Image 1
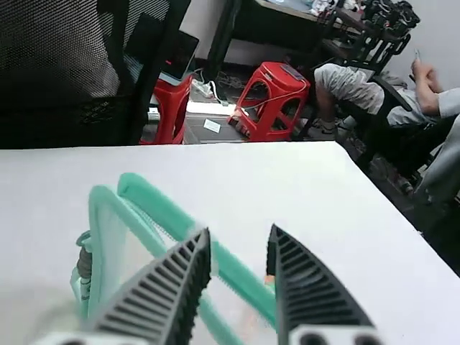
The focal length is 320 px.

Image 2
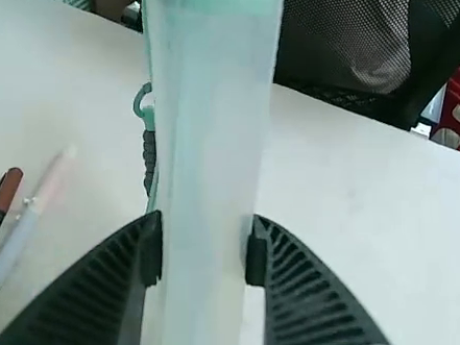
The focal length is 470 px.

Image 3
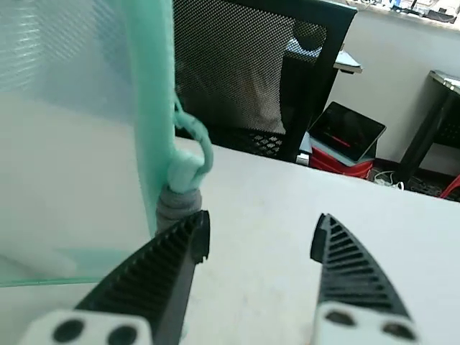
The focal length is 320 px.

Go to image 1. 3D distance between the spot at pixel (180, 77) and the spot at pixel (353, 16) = 1.142 meters.
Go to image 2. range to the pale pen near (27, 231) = 0.329 meters.
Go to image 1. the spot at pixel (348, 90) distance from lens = 1.769 meters.
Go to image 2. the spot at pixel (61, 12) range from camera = 0.515 meters.
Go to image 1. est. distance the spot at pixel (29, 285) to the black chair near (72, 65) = 0.354 meters.
